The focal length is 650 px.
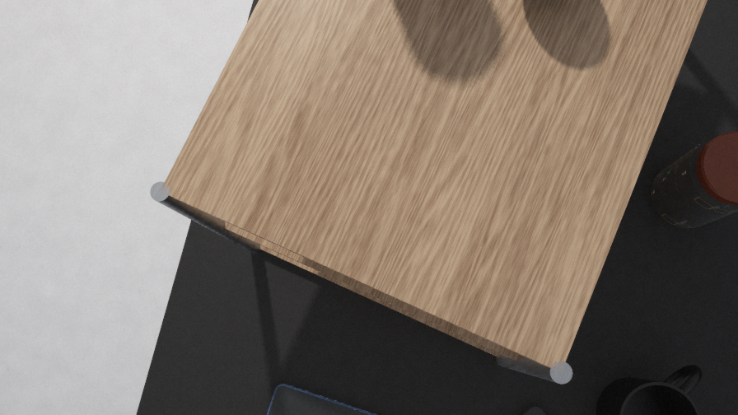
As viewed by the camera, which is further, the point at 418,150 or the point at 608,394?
the point at 608,394

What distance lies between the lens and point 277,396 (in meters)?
0.741

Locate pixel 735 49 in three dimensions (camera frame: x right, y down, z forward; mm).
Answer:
(446, -192, 793)

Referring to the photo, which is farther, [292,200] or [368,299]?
[368,299]

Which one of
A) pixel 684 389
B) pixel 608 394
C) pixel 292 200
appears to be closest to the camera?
pixel 292 200

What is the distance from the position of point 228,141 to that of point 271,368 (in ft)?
1.160

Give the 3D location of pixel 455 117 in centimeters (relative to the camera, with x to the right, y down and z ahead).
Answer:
(6.5, -6.7, 48.5)

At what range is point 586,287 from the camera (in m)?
0.454

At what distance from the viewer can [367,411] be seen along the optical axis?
739mm

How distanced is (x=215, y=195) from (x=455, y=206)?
17.7 cm

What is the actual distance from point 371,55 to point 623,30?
0.625 feet

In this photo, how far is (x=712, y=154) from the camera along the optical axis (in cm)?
63.4

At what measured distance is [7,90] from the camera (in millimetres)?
1682

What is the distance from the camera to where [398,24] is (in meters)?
0.503

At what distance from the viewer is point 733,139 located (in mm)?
635

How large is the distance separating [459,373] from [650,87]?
1.293 feet

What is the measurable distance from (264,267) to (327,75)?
343 millimetres

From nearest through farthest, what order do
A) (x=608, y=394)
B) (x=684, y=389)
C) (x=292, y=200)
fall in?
1. (x=292, y=200)
2. (x=684, y=389)
3. (x=608, y=394)

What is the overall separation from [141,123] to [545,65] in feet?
4.434

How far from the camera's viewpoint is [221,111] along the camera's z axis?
1.637 ft

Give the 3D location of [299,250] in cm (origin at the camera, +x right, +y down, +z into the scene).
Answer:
(-5.0, 3.1, 47.3)

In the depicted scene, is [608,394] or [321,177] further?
[608,394]

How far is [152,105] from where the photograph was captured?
1.645m
